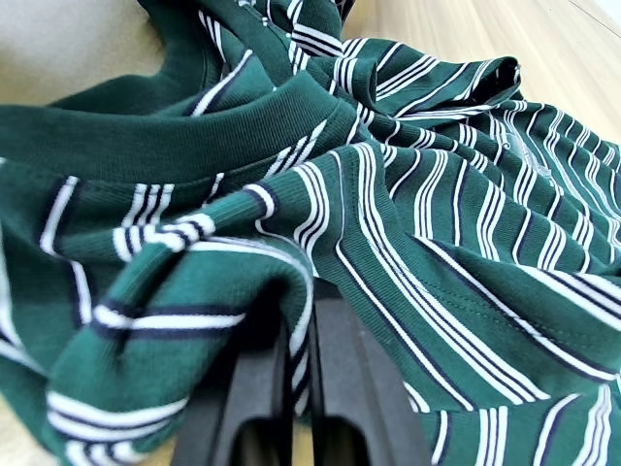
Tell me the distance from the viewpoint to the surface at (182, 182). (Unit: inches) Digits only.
3.8
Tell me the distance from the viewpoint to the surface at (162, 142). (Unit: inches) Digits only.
3.7
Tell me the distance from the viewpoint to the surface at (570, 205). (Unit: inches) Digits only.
6.6
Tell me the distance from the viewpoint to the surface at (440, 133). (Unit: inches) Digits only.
7.3
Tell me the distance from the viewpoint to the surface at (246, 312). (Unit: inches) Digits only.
2.5
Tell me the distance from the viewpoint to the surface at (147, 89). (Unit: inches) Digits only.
4.9
